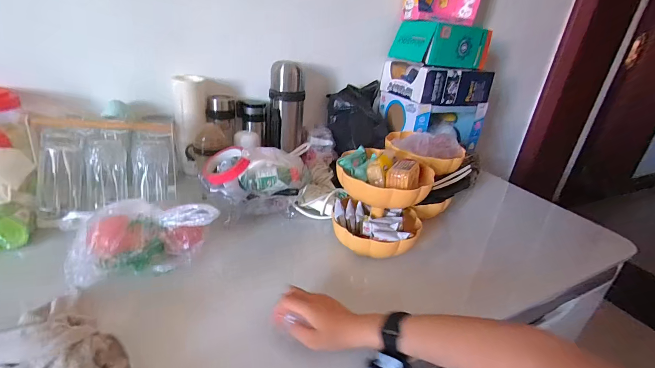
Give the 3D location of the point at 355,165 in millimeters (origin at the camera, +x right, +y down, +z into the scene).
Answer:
(53, -35, 603)

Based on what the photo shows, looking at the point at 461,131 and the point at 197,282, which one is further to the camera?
the point at 461,131

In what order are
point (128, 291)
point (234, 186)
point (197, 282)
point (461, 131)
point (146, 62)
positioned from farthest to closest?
point (461, 131) → point (146, 62) → point (234, 186) → point (197, 282) → point (128, 291)

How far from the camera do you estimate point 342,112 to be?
91.6 centimetres

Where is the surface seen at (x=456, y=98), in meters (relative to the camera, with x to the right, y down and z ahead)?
(0.367, -0.243, 0.912)

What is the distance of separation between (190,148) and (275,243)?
1.044 ft

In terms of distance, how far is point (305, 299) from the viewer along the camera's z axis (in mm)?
463

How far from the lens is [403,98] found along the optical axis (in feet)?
3.114

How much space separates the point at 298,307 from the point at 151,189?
38.8 centimetres

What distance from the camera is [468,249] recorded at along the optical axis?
1678 millimetres

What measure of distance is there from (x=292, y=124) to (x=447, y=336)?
2.136 feet

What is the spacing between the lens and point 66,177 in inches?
23.00

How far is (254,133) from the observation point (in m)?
0.839

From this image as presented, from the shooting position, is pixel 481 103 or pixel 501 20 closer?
pixel 481 103

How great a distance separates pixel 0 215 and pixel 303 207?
532 mm

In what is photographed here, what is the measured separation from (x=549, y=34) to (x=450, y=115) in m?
0.646

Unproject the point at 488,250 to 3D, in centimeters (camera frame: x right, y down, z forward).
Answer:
(78.9, 32.7, 157.4)

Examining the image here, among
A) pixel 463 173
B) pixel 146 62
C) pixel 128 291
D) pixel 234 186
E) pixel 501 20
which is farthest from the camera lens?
pixel 501 20

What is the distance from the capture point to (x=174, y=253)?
554 mm

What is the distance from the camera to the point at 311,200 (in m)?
0.763

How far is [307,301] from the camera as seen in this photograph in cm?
46.1

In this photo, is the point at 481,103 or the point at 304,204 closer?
the point at 304,204

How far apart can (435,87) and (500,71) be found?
89.2cm
